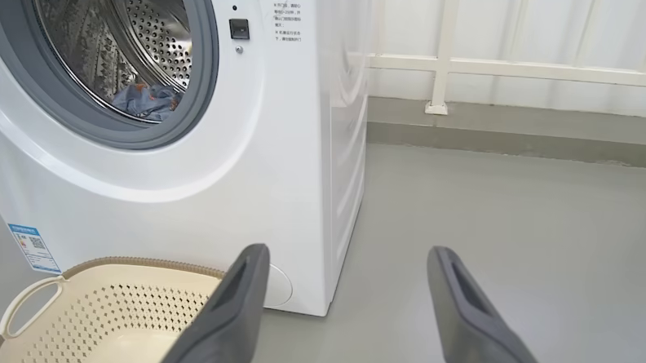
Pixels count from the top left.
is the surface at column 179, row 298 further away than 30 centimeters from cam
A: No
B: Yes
B: Yes
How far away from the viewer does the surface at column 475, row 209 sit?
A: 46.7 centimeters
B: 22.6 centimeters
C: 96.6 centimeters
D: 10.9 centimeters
C: 96.6 centimeters
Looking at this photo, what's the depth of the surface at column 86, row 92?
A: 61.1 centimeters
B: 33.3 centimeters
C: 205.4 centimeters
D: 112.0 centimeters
A: 61.1 centimeters
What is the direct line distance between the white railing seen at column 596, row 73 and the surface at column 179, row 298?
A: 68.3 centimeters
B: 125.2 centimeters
B: 125.2 centimeters
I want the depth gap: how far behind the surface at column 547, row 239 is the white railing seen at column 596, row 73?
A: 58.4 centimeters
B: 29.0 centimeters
B: 29.0 centimeters
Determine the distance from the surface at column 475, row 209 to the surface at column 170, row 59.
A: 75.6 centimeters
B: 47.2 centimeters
A: 75.6 centimeters
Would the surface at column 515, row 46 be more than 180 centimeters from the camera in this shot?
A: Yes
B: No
B: No
